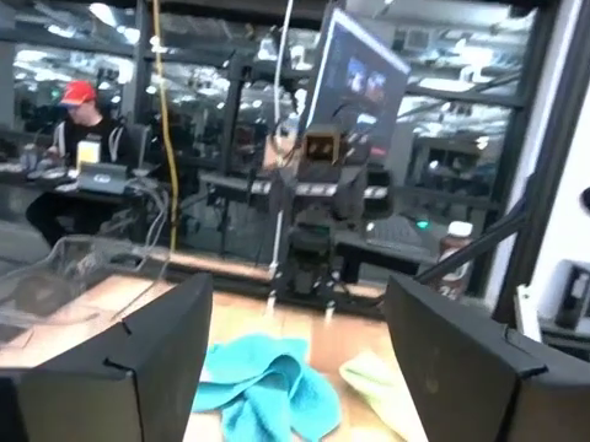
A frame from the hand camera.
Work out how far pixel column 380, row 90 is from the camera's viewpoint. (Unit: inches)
50.5 in
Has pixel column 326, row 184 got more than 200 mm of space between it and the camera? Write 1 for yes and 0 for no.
1
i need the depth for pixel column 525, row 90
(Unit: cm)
351.9 cm
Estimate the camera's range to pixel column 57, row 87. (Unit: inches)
127.4 in
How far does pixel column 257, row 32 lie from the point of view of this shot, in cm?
310.3 cm
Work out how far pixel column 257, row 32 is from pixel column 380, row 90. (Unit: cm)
218.2 cm
